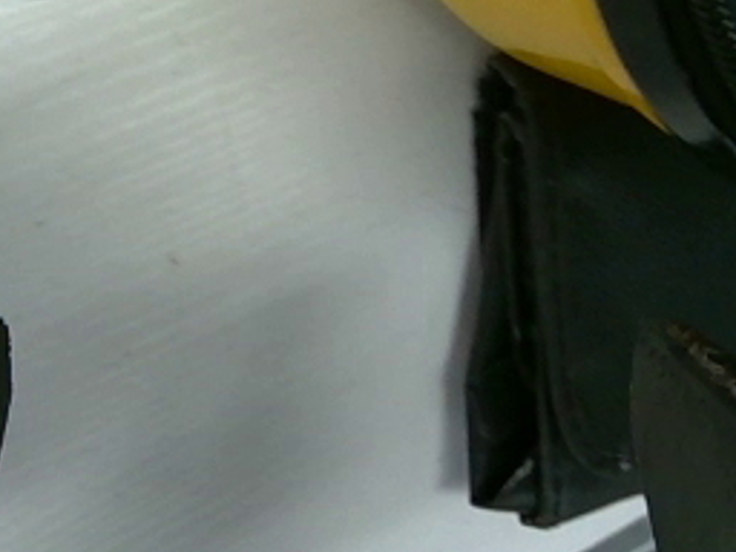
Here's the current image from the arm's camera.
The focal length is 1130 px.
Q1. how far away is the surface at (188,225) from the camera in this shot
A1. approximately 24 centimetres

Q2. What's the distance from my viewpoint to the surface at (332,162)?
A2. approximately 25 centimetres

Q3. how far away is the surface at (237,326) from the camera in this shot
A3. approximately 26 centimetres

